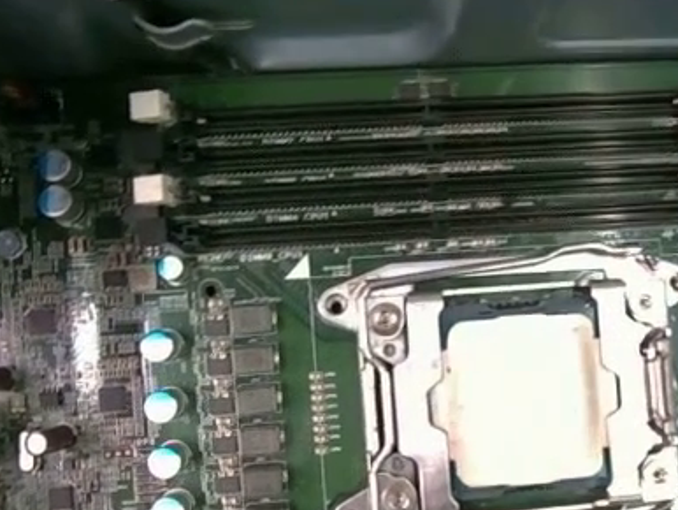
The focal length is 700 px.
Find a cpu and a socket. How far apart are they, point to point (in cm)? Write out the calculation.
Cpu: at (524, 396), depth: about 18.1 cm
Socket: at (383, 405), depth: about 18.2 cm
Difference across the image: about 3.7 cm
Depth difference = 18.2 - 18.1 = 0.1 cm
Straight-line distance = sqrt(difference across the image^2 + depth difference^2) = sqrt(3.7^2 + 0.1^2) = 3.7 cm
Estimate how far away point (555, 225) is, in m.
0.19
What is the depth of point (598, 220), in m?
0.19
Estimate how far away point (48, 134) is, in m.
0.18
